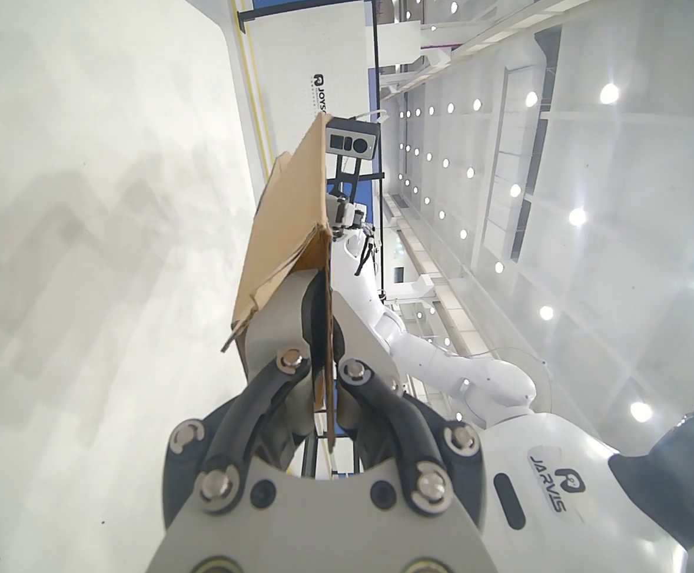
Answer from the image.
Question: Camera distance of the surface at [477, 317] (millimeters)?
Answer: Roughly 5887 mm.

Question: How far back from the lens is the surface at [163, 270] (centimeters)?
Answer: The camera is 29.1 cm from the surface at [163, 270].

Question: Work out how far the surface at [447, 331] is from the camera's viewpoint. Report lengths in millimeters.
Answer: Close to 6241 mm.

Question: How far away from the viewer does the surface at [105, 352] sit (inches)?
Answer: The depth is 8.2 in.

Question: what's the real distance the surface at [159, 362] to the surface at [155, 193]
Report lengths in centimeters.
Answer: Roughly 17.9 cm in a straight line.

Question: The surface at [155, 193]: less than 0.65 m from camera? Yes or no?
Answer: Yes

